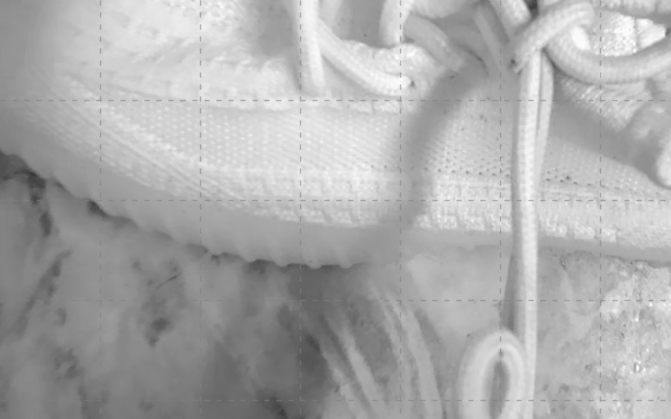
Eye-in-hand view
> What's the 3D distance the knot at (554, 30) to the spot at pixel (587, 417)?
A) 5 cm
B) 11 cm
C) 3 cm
B
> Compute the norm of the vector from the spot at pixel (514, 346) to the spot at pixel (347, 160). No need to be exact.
5 cm
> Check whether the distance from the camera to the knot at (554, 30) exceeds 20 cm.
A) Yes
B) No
B
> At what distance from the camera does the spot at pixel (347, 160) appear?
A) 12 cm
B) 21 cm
A
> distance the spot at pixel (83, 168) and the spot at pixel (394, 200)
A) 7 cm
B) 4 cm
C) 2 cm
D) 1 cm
A
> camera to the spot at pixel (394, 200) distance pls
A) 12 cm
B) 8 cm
A
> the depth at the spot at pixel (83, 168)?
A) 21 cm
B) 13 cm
B
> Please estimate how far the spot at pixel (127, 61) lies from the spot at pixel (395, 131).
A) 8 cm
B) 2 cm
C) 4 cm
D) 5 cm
D
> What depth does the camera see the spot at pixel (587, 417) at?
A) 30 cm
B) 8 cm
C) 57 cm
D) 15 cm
D
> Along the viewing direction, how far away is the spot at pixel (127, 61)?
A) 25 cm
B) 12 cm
B
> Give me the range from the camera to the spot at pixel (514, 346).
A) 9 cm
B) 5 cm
A
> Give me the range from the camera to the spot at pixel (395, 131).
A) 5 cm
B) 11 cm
B
